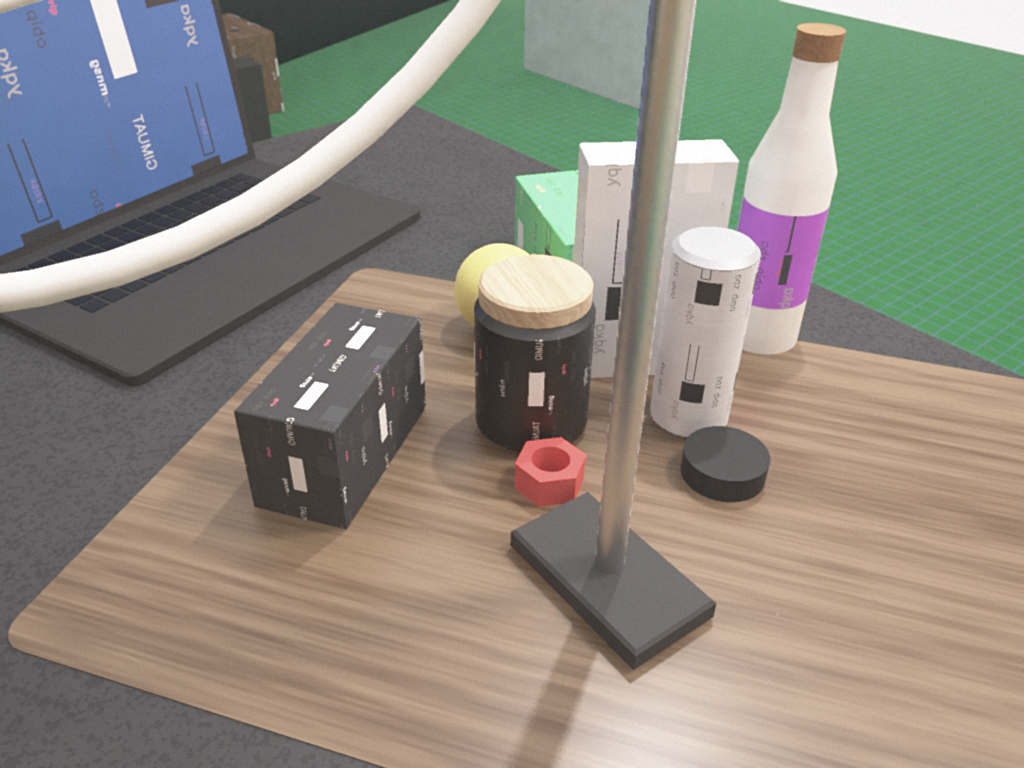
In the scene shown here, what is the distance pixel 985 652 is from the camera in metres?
0.45

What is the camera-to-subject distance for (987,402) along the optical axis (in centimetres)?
62.9

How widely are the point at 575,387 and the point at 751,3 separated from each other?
525.5cm

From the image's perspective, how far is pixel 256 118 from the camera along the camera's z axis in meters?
3.11

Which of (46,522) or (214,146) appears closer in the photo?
(46,522)

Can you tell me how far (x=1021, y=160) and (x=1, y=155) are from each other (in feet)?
11.11

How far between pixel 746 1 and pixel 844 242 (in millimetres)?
3147

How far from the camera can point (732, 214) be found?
2.77 meters

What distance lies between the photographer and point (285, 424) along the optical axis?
0.48 metres

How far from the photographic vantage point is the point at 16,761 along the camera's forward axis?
1.309 ft

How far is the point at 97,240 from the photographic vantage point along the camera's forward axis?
79.0 cm

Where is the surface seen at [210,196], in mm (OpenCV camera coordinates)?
(-298, -185, 870)

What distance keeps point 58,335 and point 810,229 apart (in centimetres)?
55.8

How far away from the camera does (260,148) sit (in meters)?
1.01

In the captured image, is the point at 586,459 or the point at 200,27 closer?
the point at 586,459

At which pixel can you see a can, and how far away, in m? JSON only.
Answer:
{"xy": [703, 328], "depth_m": 0.536}

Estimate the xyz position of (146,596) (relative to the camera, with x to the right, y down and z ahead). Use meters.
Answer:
(-0.198, 0.115, 0.476)

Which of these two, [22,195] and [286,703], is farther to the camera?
[22,195]

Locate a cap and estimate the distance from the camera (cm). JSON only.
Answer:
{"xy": [725, 464], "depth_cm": 54.4}
